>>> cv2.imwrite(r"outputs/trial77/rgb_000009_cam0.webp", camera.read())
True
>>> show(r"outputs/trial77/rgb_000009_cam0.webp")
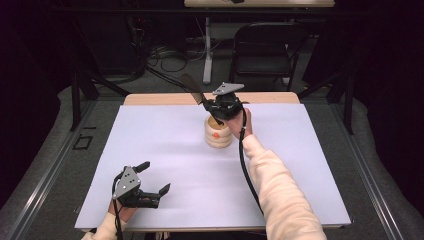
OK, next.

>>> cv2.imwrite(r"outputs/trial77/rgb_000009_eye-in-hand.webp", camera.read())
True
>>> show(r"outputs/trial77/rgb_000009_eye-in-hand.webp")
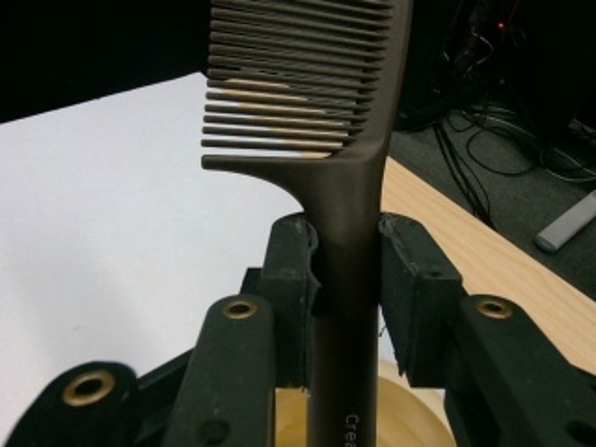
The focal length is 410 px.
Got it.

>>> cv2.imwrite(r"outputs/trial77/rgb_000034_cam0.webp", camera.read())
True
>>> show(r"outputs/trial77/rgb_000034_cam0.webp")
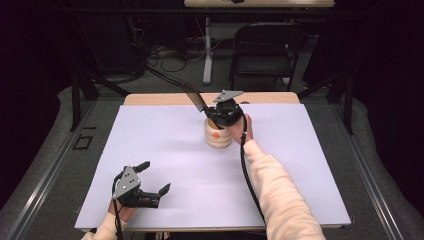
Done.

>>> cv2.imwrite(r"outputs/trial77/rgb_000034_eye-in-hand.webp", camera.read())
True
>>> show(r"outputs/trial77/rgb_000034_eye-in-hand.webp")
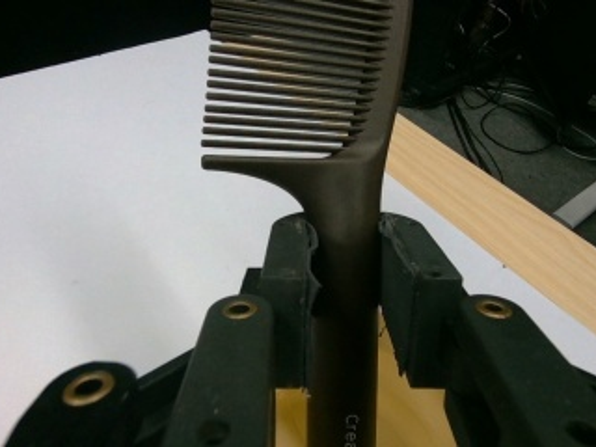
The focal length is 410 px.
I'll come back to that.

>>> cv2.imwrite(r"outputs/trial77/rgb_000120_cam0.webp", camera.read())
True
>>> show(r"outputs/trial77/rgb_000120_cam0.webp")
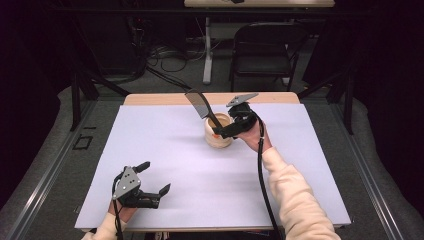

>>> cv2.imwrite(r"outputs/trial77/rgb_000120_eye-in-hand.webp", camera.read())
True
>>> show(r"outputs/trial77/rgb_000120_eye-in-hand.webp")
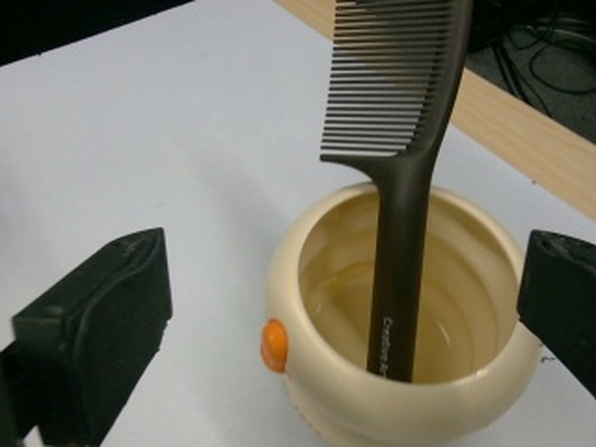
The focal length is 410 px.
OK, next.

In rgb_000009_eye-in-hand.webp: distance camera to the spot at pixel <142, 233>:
31.3 centimeters
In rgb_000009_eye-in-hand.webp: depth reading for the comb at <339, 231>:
8.7 centimeters
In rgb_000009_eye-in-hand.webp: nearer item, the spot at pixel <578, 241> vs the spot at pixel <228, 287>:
the spot at pixel <228, 287>
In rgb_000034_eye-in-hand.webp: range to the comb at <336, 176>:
8.4 centimeters
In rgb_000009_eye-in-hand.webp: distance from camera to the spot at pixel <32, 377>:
23.5 centimeters
